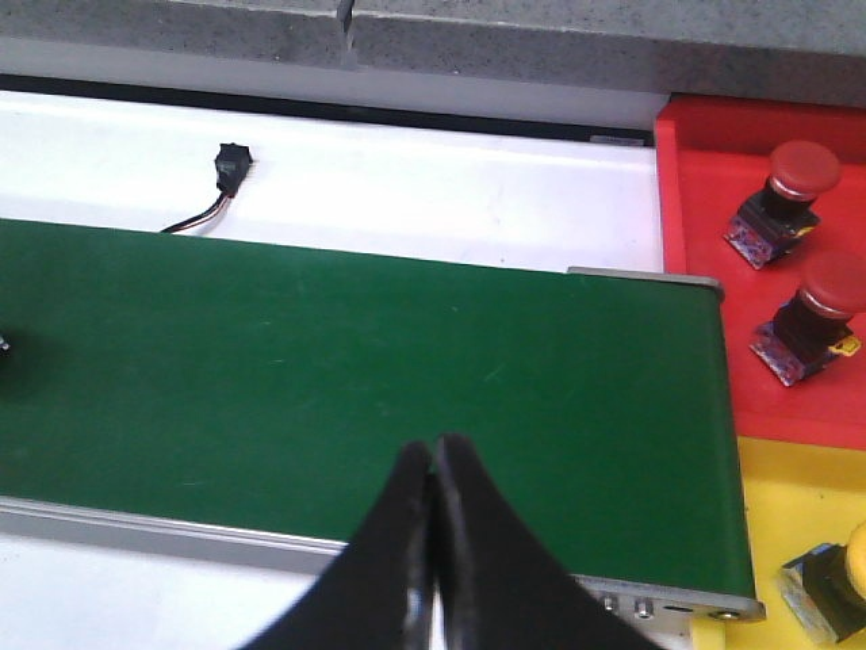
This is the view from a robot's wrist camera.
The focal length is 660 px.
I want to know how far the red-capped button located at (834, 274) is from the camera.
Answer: 32.7 cm.
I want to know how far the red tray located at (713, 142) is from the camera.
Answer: 46.9 cm.
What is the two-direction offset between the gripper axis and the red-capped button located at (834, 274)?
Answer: Right by 19.3 cm, down by 2.8 cm.
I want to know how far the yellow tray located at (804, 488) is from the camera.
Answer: 34.6 cm.
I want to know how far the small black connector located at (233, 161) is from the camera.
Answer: 47.0 cm.
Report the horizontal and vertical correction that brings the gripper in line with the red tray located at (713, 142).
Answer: Right by 19.3 cm, up by 1.5 cm.
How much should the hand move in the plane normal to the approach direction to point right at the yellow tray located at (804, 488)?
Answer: Right by 18.9 cm, down by 13.6 cm.
